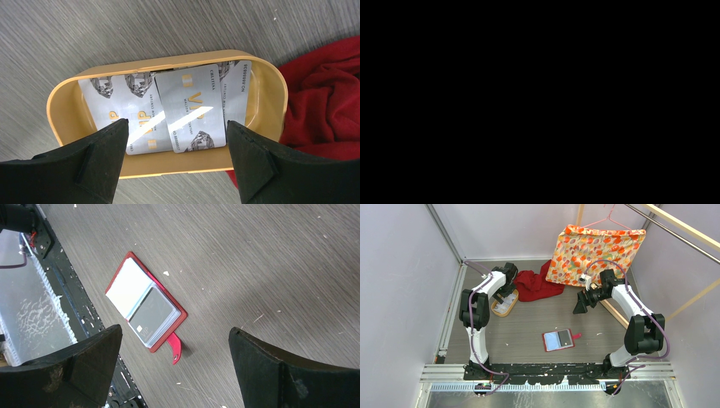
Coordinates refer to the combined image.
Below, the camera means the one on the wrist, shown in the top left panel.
Tell me whether the jaws would still fall short of the tan oval tray at pixel <263, 85> once pushed 50 millimetres along their axis. Yes or no? Answer: no
What is the lateral distance, with direction, from the gripper tips to the tan oval tray at pixel <263, 85>, in millimetres? Answer: 74 millimetres right
